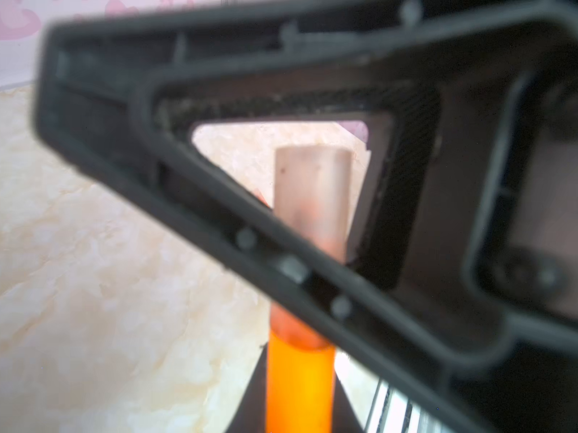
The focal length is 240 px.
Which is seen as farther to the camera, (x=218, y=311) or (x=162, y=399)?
(x=218, y=311)

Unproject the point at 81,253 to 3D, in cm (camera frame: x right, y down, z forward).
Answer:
(-25.5, 4.3, 30.3)

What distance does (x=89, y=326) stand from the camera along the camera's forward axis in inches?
10.47

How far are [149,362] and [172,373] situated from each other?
0.027 meters

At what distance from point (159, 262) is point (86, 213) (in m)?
0.118

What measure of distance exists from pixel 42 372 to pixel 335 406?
0.317m

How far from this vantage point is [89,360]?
9.87 inches

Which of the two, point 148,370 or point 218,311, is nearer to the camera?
point 148,370

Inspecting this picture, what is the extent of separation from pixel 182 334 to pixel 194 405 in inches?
2.73

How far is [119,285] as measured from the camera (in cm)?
29.6

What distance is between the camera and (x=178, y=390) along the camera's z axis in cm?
25.9

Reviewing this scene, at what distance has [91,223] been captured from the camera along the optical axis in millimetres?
324

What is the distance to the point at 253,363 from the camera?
0.292 m

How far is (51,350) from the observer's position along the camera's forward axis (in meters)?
0.247

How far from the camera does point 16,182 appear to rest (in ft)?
1.066

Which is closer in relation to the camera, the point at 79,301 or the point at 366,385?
the point at 79,301

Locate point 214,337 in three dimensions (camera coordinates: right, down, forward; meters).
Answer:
(-0.090, 0.137, 0.295)
